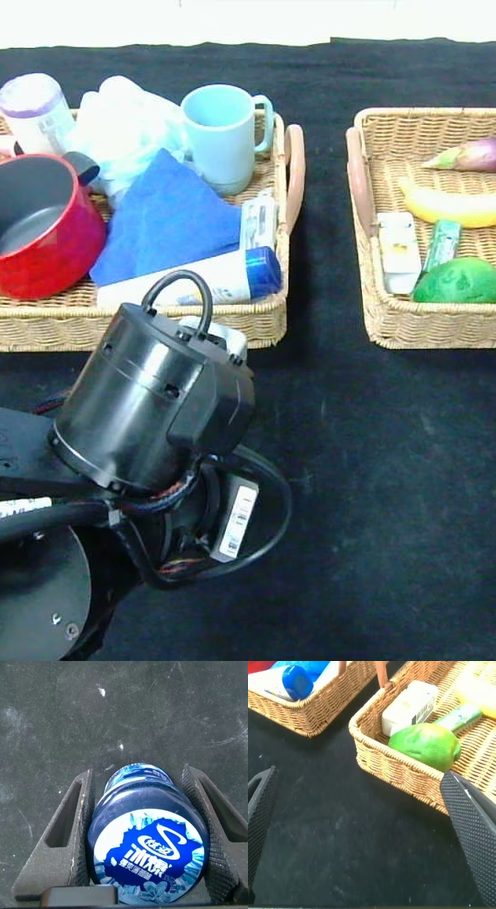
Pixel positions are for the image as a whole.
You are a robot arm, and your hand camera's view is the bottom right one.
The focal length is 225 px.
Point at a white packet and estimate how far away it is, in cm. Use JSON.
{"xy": [410, 705], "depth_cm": 29.7}
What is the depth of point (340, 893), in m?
0.244
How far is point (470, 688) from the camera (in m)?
0.313
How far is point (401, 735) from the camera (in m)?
0.259
